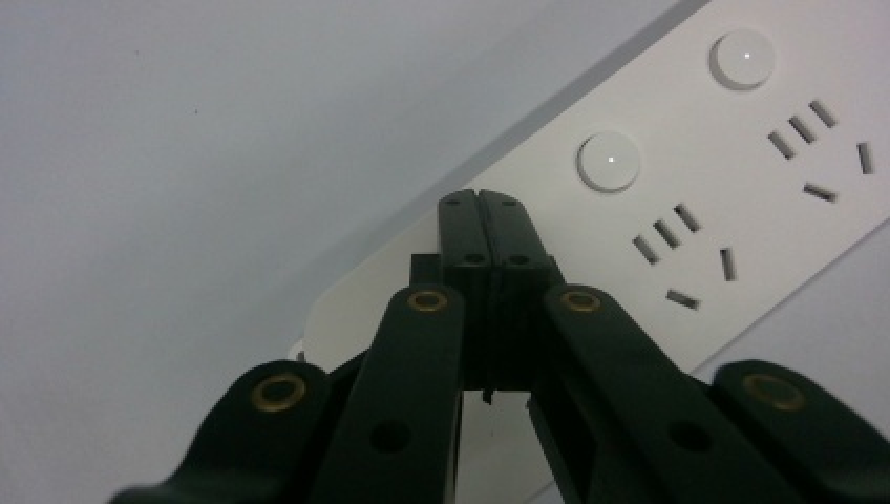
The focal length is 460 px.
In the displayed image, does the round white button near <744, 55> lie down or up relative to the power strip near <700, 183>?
up

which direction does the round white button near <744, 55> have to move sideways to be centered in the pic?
left

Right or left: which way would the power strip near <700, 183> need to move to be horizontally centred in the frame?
left

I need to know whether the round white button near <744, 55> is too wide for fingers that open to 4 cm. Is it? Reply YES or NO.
NO

